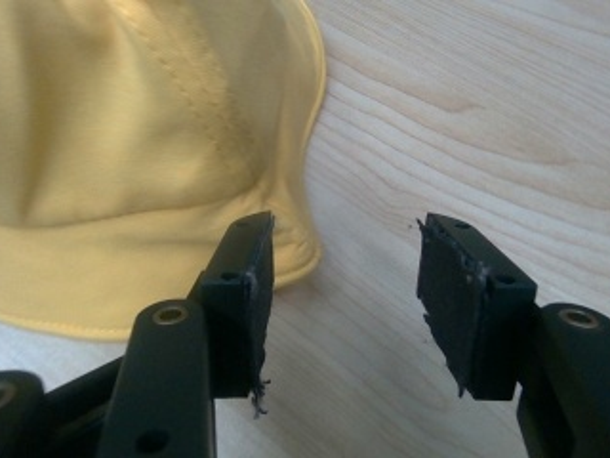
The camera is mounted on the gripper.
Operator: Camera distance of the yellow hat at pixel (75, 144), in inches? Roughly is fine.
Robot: 4in
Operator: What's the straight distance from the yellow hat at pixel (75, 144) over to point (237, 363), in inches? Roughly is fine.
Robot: 3in
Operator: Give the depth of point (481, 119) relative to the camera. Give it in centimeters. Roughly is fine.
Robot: 20cm
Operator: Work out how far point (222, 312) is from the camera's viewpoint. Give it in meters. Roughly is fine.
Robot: 0.07m
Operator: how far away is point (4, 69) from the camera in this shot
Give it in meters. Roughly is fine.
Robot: 0.09m
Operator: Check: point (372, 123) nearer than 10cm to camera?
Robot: no
